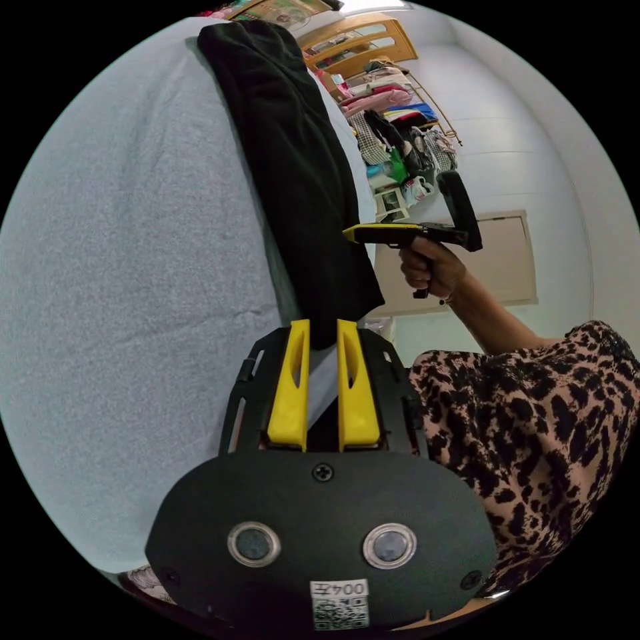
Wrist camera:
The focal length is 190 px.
<question>The spot at column 427, row 235 closer than the spot at column 181, row 420?
A. No B. Yes</question>
<answer>A.</answer>
<question>The spot at column 185, row 309 closer than the spot at column 225, row 265?
A. Yes B. No</question>
<answer>A.</answer>
<question>The spot at column 246, row 208 closer than the spot at column 399, row 313?
A. No B. Yes</question>
<answer>B.</answer>
<question>What's the straight distance from the spot at column 357, row 167 over to the spot at column 399, row 313?
A. 1.274m B. 2.219m C. 3.865m D. 0.731m</question>
<answer>B.</answer>
<question>Measure the straight-line distance from the spot at column 246, row 208 to the spot at column 181, row 420.
A. 0.209m B. 0.097m C. 0.021m D. 0.045m</question>
<answer>A.</answer>
